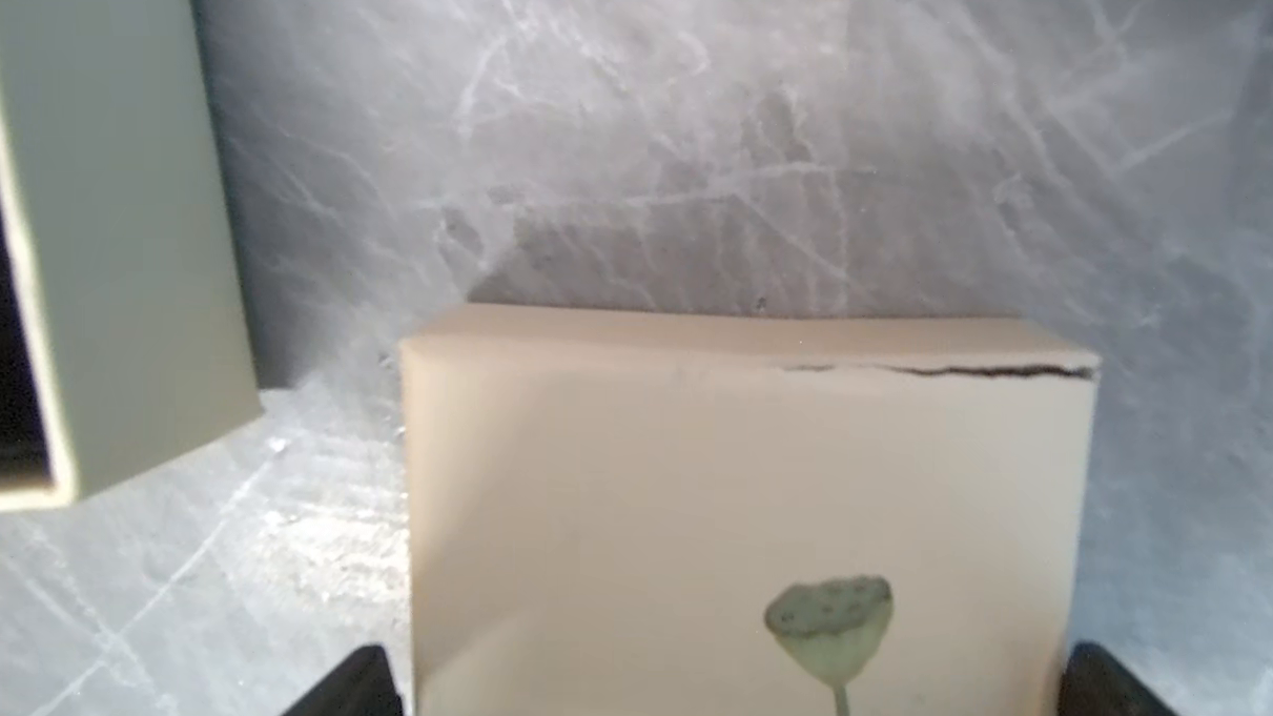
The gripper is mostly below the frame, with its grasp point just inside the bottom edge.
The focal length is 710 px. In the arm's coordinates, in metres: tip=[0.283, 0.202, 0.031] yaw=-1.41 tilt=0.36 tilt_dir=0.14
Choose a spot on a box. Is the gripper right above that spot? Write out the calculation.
Box: at (37, 311)
Going straight down, the gripper lands at: (731, 684)
Offset right in the image ~ -0.075 m
Offset up in the image ~ 0.049 m
Image right, in the arm's axes = (cos(yaw), sin(yaw)) = (cos(-1.41), sin(-1.41)) = (0.160, -0.987)
Image up, in the arm's axes = (-sin(yaw), cos(yaw)) = (0.987, 0.160)
Move = offset right * image right + offset up * image up = -0.075 * (0.160, -0.987) + 0.049 * (0.987, 0.160) = (0.036, 0.082) m
New position = tip + move = (0.283, 0.202) + (0.036, 0.082) = (0.319, 0.284) m
Distance to move = sqrt(0.036**2 + 0.082**2) = 0.090 m
Lined up (within 0.02 m)? 0.090 >= 0.02, so no
